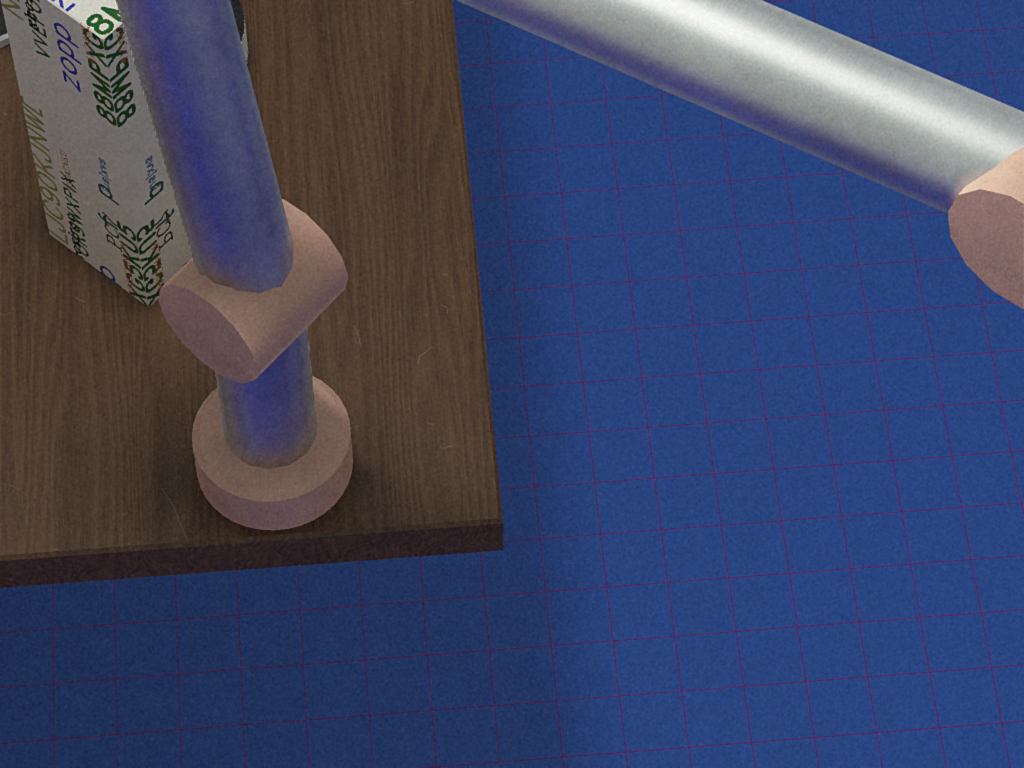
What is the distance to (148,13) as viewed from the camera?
51.25 inches

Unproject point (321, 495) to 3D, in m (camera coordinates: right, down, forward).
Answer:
(-0.092, 0.054, 1.565)

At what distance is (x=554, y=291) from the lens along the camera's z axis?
8.065ft

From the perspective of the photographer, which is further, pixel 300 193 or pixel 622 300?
pixel 622 300

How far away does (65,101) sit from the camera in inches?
60.87

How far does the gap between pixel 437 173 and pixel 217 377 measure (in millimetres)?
231

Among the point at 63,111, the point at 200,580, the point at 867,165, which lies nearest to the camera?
the point at 867,165

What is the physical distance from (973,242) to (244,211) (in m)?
0.364

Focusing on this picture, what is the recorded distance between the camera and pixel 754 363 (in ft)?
7.947

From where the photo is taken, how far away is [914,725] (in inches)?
88.88

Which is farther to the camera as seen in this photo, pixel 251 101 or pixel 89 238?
pixel 89 238

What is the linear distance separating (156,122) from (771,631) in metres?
1.033

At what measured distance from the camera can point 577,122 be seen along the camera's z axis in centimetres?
254.6

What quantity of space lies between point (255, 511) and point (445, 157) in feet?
0.805

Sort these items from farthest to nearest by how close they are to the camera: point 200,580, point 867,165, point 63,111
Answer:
point 200,580 > point 63,111 > point 867,165

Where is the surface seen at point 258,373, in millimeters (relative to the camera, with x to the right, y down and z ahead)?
(-114, -5, 1456)

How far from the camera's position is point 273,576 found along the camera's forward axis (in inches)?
91.49

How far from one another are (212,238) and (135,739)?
2.978 feet

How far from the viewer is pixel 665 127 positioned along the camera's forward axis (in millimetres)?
2543

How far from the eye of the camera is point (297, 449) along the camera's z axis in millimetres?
1553

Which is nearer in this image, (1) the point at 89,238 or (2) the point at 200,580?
(1) the point at 89,238

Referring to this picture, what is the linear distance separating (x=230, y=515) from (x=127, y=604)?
0.756 metres

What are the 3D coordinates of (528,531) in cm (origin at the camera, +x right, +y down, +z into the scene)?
(1.2, 10.6, 234.4)
